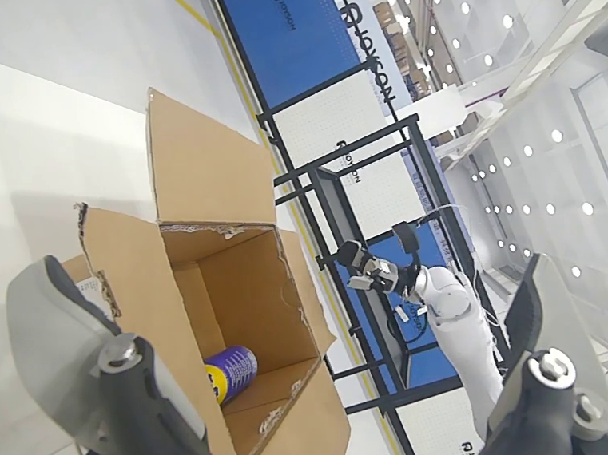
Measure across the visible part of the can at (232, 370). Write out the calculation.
True size ≈ 6.4 cm
Edge pixels: (222, 350), (242, 391)
Apparent size = √((242 - 222)² + (391 - 350)²) = 46 px
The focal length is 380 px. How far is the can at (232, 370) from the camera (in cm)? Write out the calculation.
Depth = focal length · true size / apparent size = 380 · 6.4 / 46 = 52.9 cm
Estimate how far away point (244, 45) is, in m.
3.385
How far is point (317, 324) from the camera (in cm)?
66.8
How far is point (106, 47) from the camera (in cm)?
170.6
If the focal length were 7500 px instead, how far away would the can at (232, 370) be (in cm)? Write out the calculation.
Depth = focal length · true size / apparent size = 7500 · 6.4 / 46 = 1043.5 cm
